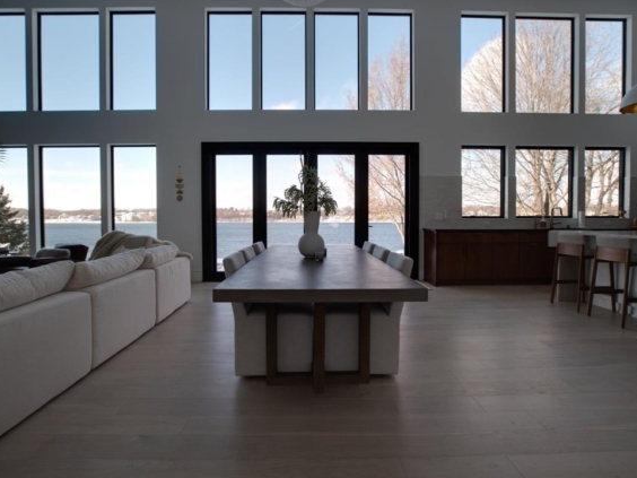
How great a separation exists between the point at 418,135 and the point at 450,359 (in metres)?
4.23

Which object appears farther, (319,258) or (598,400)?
(319,258)

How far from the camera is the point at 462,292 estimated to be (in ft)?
17.3

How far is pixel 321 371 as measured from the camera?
2266 mm

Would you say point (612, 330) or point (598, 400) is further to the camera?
point (612, 330)

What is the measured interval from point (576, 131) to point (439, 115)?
7.58 feet

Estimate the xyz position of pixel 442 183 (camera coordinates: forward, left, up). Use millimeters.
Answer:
(6110, -2030, 912)

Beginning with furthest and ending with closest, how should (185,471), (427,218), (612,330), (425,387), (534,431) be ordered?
(427,218) → (612,330) → (425,387) → (534,431) → (185,471)

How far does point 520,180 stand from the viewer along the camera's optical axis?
20.4 feet

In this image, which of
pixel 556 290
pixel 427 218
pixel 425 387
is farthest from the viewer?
pixel 427 218

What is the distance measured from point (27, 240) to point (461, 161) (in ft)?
23.7

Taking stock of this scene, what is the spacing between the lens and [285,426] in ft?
6.24

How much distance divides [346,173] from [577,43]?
4394mm

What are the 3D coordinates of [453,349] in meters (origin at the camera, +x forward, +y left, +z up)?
(2.99, -1.07, -0.87)

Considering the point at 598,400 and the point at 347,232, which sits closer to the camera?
the point at 598,400

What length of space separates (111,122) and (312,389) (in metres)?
5.70

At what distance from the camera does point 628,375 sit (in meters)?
2.48

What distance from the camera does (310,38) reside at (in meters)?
6.01

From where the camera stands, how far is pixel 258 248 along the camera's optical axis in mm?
3648

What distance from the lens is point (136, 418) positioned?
1.99 meters

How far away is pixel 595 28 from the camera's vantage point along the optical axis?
6.18 metres

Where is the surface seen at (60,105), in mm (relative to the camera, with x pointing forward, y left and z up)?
(6135, 4250, 2201)

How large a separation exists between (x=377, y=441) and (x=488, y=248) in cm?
459
